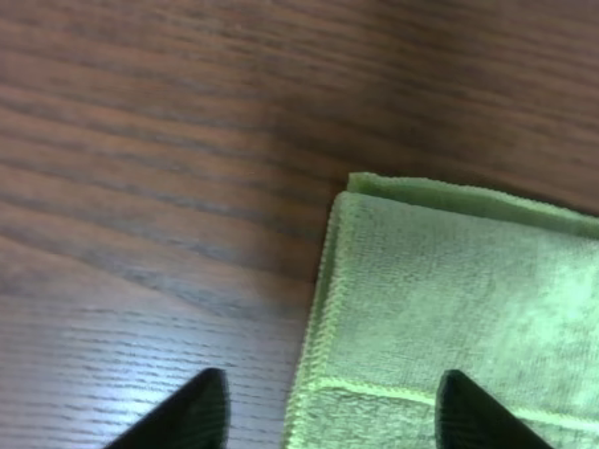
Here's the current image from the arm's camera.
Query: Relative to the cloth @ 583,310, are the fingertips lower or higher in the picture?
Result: The fingertips are lower in the picture.
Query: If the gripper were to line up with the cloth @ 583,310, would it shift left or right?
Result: The answer is right.
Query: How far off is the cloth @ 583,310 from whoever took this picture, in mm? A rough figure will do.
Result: 183 millimeters or so.
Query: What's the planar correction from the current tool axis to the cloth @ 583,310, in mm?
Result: Move the gripper 110 millimeters to the right and 36 millimeters down.
